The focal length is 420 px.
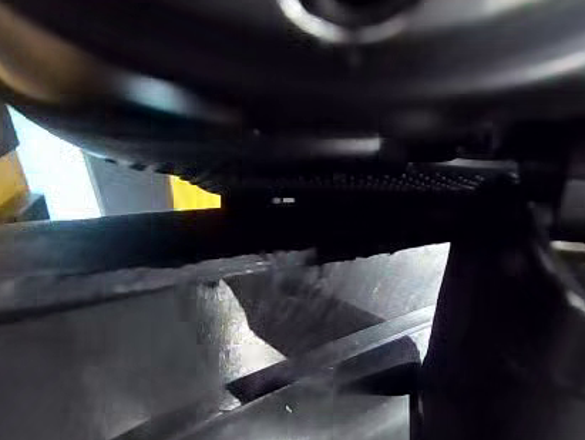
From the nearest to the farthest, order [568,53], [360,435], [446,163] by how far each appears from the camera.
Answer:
[568,53], [446,163], [360,435]

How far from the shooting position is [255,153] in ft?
0.201

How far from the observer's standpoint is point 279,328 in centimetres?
8.5

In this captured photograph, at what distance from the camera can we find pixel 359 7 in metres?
0.046

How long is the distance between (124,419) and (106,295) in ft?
0.089

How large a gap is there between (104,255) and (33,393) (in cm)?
2.6

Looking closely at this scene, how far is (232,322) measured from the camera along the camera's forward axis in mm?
82

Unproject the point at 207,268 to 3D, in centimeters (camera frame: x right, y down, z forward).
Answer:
(-1.4, 0.8, 7.2)

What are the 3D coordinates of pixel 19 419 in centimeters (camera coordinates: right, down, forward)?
(-4.5, 3.3, 7.3)

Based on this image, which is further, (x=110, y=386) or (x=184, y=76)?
(x=110, y=386)

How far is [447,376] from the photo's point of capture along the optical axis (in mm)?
67

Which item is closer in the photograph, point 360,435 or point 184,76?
point 184,76

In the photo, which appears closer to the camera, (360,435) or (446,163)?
(446,163)

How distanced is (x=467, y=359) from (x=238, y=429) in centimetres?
5.6

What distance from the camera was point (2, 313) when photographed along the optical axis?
0.067m

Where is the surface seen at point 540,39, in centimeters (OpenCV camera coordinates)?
(2.5, -1.8, 4.2)

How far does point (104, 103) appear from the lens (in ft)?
0.188

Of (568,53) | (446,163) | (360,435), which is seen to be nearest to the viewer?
(568,53)

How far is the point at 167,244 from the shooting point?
7.4 centimetres

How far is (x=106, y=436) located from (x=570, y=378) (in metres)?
0.079

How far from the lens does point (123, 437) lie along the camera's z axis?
8.1 centimetres

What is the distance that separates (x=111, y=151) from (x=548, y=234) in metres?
0.061
